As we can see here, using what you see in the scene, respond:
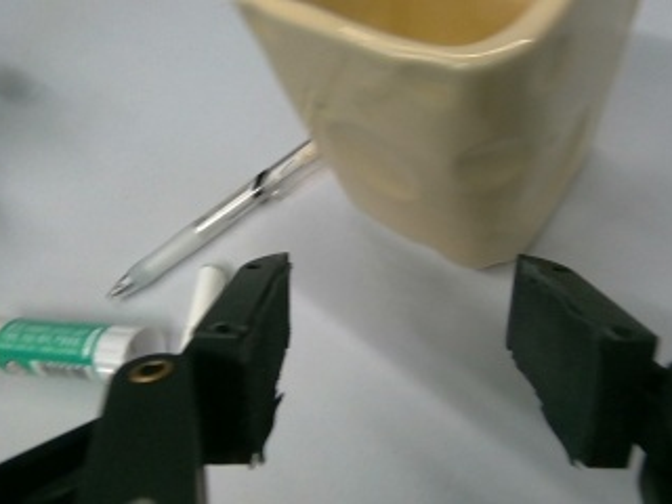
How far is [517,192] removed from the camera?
0.389 feet

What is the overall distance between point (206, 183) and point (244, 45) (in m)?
0.093

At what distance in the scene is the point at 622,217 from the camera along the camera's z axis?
0.522 ft

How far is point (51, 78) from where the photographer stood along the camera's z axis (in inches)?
12.58

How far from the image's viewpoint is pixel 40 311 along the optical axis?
23.6cm

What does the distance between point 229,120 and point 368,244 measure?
0.112 m

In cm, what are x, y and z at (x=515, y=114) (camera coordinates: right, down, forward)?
(3.6, -2.8, 9.0)

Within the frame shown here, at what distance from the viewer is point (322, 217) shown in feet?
0.661

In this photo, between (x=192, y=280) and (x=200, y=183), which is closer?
(x=192, y=280)

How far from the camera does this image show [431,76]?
8.3 centimetres

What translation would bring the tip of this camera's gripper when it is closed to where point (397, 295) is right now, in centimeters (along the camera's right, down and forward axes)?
(1.1, 1.0, 6.4)

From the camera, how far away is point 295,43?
0.335 feet

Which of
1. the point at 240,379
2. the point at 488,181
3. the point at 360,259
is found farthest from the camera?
the point at 360,259

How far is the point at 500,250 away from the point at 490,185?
1.82 inches

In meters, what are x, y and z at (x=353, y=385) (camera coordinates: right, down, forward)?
(0.007, 0.049, 0.168)

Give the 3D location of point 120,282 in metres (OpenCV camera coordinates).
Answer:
(-0.101, 0.014, 0.218)

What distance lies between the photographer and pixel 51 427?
20.6cm

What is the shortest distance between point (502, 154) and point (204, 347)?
7.5 centimetres

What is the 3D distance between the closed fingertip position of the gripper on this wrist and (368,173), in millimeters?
42

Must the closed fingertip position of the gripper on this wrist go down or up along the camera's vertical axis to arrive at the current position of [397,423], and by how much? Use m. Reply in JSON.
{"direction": "down", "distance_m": 0.053}

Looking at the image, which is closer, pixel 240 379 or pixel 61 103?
pixel 240 379

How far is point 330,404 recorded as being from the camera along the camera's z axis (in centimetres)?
16.8

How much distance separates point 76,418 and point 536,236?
20.7cm

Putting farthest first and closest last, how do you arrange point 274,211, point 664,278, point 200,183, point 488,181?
1. point 200,183
2. point 274,211
3. point 664,278
4. point 488,181

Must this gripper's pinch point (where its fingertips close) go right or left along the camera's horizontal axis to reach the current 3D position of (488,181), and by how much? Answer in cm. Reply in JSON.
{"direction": "right", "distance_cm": 2.4}

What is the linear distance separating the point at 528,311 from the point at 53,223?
260 mm

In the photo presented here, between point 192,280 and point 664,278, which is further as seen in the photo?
point 192,280
